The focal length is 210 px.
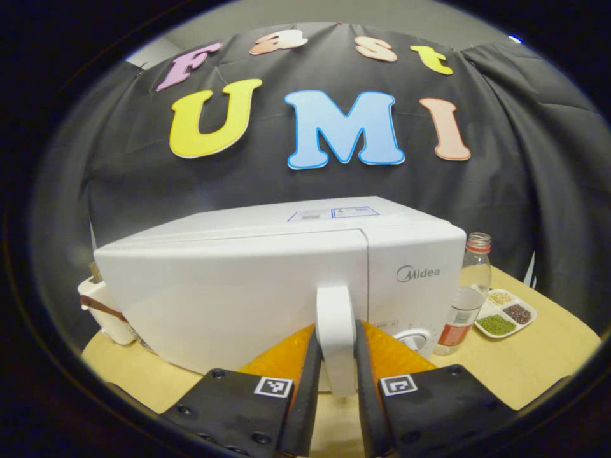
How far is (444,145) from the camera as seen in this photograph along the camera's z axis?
1.688ft

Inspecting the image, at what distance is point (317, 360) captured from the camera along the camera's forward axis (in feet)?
0.316

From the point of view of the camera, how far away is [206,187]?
0.609 m

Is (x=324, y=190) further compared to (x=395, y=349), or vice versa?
(x=324, y=190)

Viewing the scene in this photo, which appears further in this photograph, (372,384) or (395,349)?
(395,349)

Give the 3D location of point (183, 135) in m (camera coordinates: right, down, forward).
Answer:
(-0.451, -0.371, 0.557)

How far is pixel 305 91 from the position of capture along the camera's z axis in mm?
522

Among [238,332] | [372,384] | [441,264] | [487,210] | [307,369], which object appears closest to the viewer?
[372,384]

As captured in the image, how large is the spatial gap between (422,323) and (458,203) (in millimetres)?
589

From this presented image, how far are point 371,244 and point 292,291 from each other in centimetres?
6.6

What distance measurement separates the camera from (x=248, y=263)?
0.439 feet

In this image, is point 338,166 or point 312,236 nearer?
point 312,236

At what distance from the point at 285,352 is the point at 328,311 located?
41 millimetres

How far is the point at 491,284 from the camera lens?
0.350 metres

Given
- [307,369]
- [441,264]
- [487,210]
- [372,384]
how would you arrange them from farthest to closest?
[487,210] → [441,264] → [307,369] → [372,384]

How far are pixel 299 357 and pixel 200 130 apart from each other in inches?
30.23

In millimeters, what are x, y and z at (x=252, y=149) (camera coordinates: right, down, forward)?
(-175, -283, 582)

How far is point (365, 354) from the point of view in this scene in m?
0.091

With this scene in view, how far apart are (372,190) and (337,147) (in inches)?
7.26

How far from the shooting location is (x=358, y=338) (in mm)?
110

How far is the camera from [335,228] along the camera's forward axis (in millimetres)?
153

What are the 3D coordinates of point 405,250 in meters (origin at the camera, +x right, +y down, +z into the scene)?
(0.066, 0.016, 0.123)

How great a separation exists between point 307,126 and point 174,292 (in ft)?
1.957
